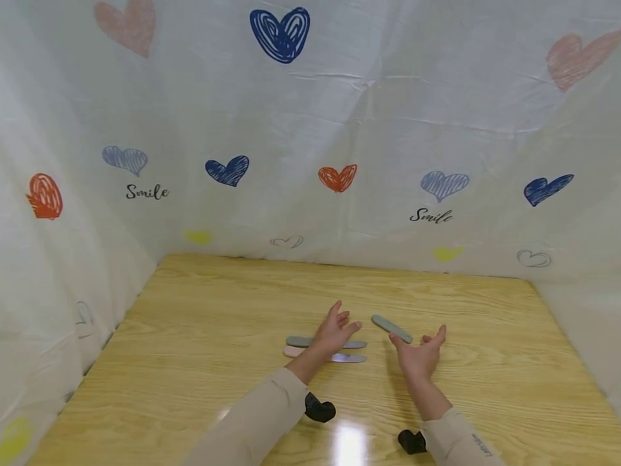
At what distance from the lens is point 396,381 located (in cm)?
59.4

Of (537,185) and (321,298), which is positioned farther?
(321,298)

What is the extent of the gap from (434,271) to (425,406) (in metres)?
0.44

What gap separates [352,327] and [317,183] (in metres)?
0.32

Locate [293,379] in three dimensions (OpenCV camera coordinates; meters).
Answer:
(-0.026, 0.245, 0.455)

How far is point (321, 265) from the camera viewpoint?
84.3cm

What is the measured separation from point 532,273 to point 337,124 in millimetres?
732

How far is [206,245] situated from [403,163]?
0.55 m

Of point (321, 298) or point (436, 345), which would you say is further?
point (321, 298)

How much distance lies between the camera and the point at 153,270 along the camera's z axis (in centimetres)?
79.0

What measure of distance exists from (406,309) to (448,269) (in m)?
0.20

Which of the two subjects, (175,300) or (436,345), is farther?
(175,300)

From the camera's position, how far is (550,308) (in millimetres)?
747

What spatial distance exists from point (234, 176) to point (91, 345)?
0.46 m

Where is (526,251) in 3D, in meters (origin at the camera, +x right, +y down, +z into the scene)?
(0.560, 0.054, 0.757)

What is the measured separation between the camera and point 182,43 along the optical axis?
17.22 inches

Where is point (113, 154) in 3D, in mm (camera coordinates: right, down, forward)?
(-369, -163, 579)

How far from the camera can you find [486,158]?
507 millimetres

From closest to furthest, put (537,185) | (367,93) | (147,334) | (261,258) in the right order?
(367,93)
(537,185)
(147,334)
(261,258)

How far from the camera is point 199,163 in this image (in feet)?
1.96

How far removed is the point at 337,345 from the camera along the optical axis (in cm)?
54.7

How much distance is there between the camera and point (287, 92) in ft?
1.51

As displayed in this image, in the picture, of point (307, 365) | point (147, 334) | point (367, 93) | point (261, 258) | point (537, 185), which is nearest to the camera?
point (367, 93)
